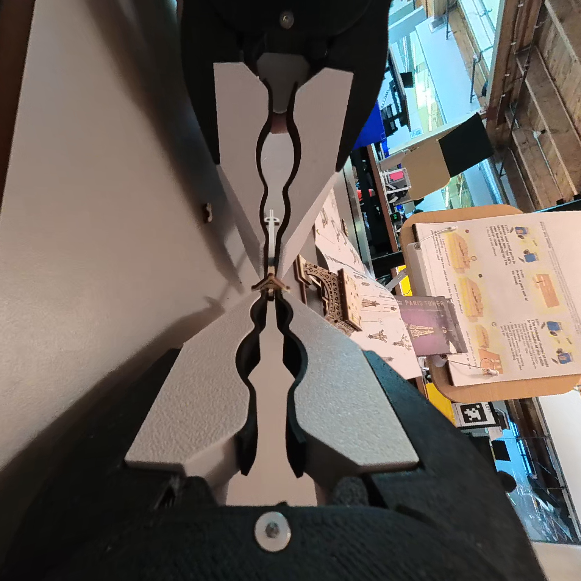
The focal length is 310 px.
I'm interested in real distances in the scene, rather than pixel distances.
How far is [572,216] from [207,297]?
0.734 m

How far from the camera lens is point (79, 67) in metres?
0.117

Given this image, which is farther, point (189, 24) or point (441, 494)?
point (189, 24)

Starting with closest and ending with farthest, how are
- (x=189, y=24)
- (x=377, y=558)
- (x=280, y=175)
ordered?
(x=377, y=558), (x=189, y=24), (x=280, y=175)

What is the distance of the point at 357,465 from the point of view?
2.40 inches

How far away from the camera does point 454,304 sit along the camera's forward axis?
20.90 inches

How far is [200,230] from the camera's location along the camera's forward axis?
0.159m

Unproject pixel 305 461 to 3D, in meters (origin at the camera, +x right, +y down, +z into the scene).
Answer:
(0.003, 0.041, 0.069)

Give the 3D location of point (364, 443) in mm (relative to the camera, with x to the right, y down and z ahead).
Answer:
(16, 34, 66)

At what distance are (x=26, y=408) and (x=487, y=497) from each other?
0.343 ft

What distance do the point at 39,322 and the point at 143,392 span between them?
35mm

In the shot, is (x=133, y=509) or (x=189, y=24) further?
(x=189, y=24)

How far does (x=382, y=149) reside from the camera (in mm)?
5316

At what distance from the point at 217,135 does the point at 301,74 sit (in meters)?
0.056

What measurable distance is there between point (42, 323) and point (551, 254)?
0.723 m

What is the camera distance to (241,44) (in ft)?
0.493

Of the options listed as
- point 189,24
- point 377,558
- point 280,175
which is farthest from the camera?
point 280,175

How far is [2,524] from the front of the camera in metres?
0.059

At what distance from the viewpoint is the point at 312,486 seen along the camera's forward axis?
0.195 metres

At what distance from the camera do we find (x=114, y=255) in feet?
0.349

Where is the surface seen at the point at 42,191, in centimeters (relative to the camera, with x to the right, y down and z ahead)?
(-7.4, -2.9, 9.0)

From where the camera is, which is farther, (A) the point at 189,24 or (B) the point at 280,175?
(B) the point at 280,175

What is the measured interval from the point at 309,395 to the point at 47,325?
7.4 centimetres
